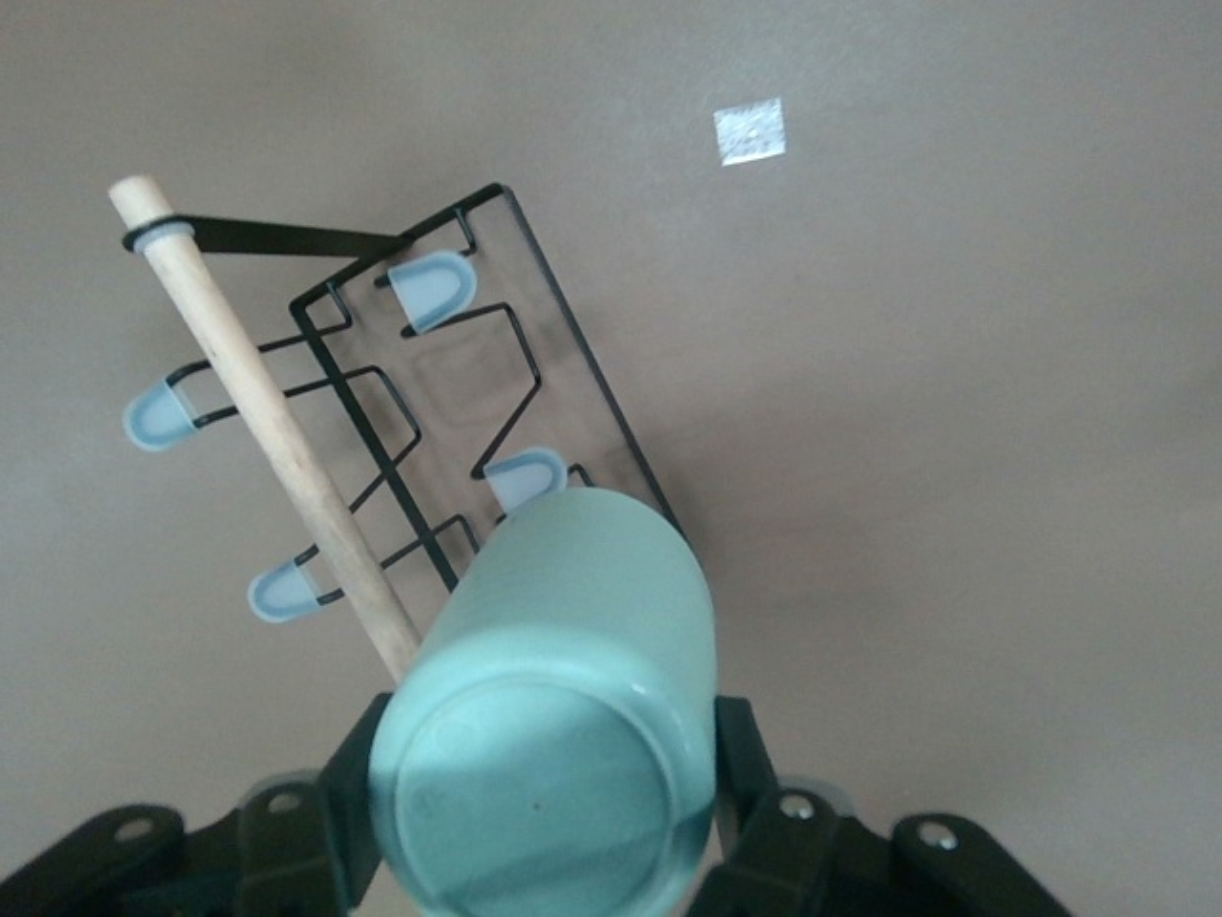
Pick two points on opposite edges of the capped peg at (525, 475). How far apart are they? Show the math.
Actual size ≈ 2.5 cm
Opposite edges: (493, 491), (562, 459)
Apparent size = √((562 − 493)² + (491 − 459)²) = 76 px
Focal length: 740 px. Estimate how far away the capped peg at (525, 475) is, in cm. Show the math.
Distance = focal length × actual size / apparent size = 740 × 2.5 / 76 = 24.3 cm
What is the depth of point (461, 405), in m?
0.39
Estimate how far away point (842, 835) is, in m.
0.11
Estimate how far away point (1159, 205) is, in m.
0.32
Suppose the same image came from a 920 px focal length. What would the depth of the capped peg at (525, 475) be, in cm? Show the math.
Distance = focal length × actual size / apparent size = 920 × 2.5 / 76 = 30.3 cm
